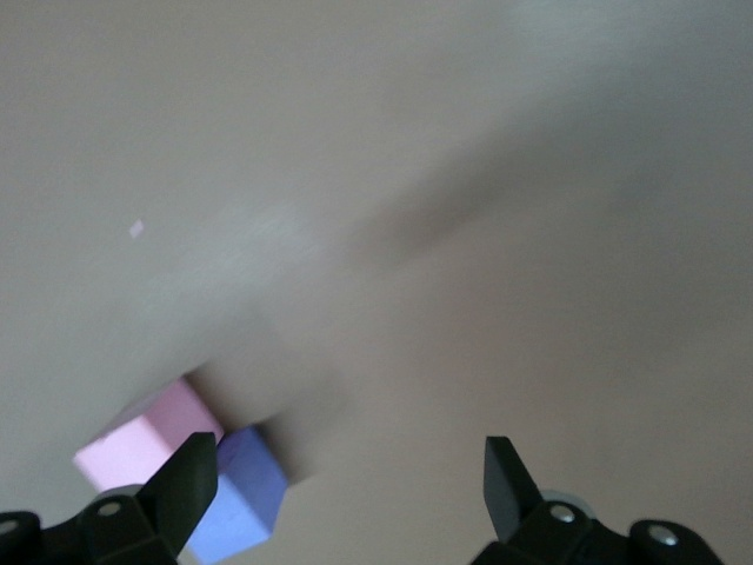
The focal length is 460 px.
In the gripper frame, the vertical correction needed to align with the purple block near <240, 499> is 9.7 cm down.
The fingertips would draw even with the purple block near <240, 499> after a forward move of 14.1 cm.
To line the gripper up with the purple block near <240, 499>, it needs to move 8.7 cm left.
